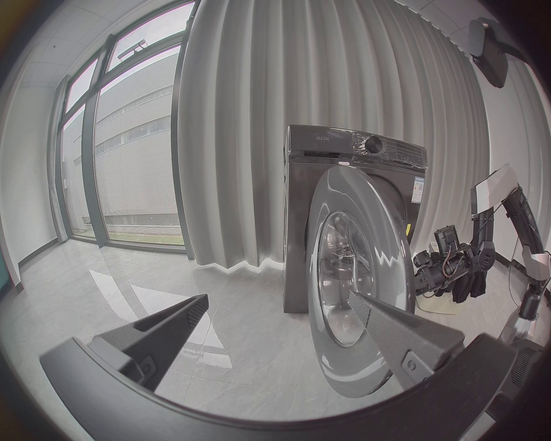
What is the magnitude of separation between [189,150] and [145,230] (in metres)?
1.14

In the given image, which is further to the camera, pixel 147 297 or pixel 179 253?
pixel 179 253

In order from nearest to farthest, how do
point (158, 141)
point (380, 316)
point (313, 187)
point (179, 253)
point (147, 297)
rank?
1. point (380, 316)
2. point (313, 187)
3. point (147, 297)
4. point (158, 141)
5. point (179, 253)

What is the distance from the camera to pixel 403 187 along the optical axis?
46.1 centimetres

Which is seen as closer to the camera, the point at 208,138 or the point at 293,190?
the point at 293,190

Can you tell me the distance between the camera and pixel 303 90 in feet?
2.33

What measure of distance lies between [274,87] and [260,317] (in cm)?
126.9

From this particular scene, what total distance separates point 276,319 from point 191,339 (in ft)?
1.38

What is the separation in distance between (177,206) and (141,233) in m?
0.85

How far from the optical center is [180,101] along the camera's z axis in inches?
26.01

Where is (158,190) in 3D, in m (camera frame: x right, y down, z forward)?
(-1.060, -0.275, 1.118)

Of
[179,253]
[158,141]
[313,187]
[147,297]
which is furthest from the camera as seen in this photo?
[179,253]

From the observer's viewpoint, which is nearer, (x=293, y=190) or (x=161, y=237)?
(x=293, y=190)

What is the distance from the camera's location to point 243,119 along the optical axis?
2.426 ft

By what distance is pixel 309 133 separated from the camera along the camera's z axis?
424 mm

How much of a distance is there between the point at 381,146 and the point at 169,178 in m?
1.41

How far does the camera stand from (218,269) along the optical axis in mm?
1043

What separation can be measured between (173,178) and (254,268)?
0.89 metres

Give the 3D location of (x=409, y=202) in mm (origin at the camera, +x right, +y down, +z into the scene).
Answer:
(547, -72, 478)

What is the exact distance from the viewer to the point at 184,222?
102.0 cm

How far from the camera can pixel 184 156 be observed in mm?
793

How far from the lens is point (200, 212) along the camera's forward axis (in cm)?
93.5

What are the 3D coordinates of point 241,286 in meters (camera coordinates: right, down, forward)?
(-0.214, 0.417, 0.887)
